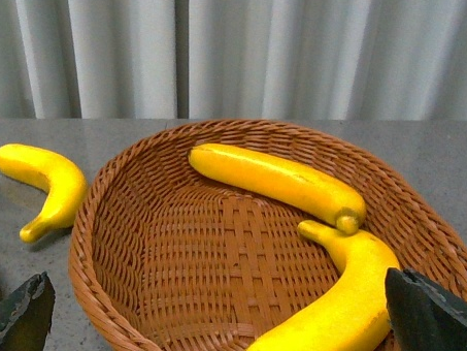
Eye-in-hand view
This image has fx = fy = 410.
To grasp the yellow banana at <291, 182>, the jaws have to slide right.
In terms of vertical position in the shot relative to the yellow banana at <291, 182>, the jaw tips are further down.
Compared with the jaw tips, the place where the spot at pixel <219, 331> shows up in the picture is lower.
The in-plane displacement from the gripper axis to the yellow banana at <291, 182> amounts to 3.9 inches right and 4.3 inches down.
